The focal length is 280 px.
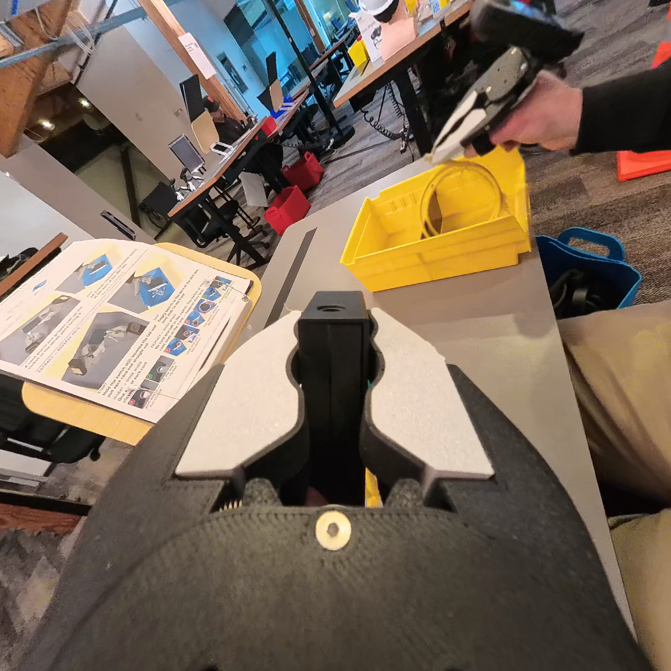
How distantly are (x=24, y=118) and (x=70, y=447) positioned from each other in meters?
6.353

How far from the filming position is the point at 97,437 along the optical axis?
1518mm

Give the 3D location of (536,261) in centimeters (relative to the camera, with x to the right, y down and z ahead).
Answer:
(30.4, -11.2, 42.6)

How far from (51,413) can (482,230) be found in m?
0.650

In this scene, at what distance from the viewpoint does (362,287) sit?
627mm

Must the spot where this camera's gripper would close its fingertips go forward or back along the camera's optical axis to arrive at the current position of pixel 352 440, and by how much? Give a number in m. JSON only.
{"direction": "back", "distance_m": 0.040}

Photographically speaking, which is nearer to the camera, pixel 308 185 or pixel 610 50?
pixel 610 50

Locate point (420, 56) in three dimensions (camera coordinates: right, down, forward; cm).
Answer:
(43.2, -141.6, 142.9)

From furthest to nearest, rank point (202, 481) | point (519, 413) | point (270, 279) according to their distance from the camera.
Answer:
point (270, 279), point (519, 413), point (202, 481)

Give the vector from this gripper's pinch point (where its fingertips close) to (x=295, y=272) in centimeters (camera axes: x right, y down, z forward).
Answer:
(-12.3, -18.2, 71.2)

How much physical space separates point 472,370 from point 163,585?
1.325ft

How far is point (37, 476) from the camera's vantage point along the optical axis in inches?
109.32

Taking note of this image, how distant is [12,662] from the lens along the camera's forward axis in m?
1.602

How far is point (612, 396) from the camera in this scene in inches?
12.40

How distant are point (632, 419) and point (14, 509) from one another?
9.884 feet

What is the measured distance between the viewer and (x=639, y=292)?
943 millimetres

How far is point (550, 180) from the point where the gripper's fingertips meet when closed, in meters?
1.882

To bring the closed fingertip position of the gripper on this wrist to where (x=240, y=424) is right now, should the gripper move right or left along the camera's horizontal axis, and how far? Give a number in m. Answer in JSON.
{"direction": "left", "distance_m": 0.025}

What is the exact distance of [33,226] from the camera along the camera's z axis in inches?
138.07

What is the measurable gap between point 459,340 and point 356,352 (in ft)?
1.225

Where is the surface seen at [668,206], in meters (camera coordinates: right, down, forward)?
(1.240, -0.480, 1.047)

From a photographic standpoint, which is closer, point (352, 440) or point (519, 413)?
point (352, 440)

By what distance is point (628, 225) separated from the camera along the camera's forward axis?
1.092m

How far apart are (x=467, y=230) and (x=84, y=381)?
1.950ft

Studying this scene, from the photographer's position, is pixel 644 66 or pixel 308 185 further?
pixel 308 185

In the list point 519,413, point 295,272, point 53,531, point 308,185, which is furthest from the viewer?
point 308,185

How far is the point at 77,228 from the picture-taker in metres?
3.875
